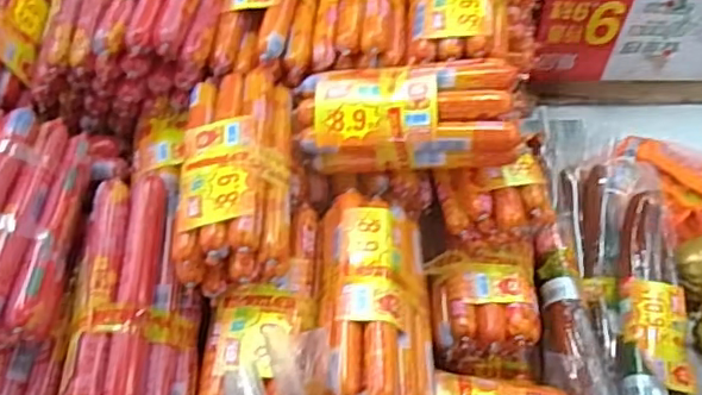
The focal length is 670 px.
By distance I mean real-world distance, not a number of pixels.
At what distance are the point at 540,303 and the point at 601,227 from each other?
0.121 metres

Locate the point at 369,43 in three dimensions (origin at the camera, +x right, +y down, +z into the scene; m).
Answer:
(0.014, -0.118, 0.519)

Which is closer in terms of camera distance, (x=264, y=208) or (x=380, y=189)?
(x=264, y=208)

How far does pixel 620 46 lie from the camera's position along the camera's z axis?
0.704m

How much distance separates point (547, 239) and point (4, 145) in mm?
419

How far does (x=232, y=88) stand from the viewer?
0.493 m

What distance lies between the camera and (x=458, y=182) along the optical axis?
0.511m

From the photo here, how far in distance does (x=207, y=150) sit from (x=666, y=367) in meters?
0.390

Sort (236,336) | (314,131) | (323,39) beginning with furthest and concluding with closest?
(323,39) > (314,131) > (236,336)

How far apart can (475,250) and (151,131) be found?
0.272 metres

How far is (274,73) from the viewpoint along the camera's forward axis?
51.0cm

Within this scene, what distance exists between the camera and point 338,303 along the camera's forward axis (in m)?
0.424

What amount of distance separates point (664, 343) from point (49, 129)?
1.630ft

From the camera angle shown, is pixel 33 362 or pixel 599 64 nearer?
pixel 33 362

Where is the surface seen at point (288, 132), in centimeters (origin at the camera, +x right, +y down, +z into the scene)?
(-4.5, -4.7, 48.7)

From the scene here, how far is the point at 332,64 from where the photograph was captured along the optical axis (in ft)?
1.724

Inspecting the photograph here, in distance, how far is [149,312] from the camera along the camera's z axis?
0.424 meters

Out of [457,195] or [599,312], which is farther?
[599,312]

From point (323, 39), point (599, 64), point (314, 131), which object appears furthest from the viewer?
point (599, 64)

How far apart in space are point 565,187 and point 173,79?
14.71 inches

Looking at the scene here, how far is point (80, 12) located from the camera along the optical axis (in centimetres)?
53.2

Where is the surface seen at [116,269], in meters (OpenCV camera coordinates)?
(-0.150, 0.046, 0.431)

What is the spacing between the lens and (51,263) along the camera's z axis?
1.417 feet
